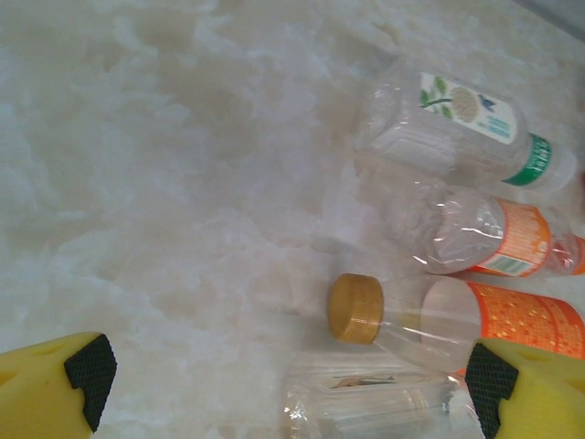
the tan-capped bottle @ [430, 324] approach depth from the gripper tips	11.4 cm
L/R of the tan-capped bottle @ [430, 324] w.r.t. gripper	right
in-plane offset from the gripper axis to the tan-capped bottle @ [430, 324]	right: 9.3 cm; down: 9.2 cm
